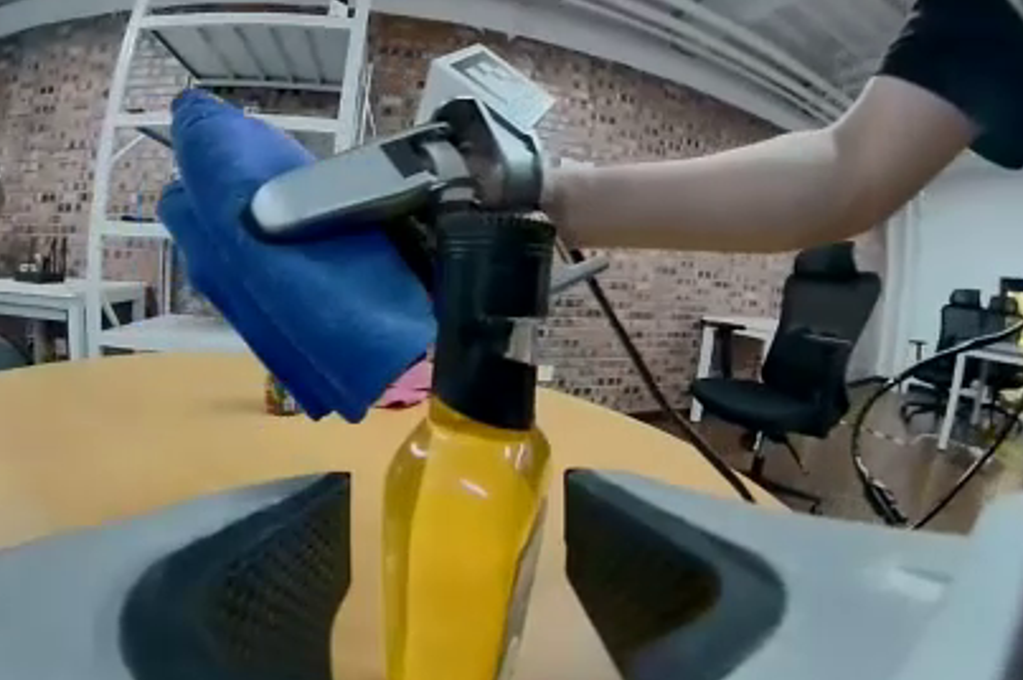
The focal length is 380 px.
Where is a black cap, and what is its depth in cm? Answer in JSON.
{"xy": [493, 285], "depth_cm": 8.9}
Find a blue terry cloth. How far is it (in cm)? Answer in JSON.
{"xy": [333, 318], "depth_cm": 14.3}
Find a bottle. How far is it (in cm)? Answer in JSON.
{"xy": [463, 498], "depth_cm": 8.7}
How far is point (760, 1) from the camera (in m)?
1.643
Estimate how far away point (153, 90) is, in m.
1.625
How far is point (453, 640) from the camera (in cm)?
8.6
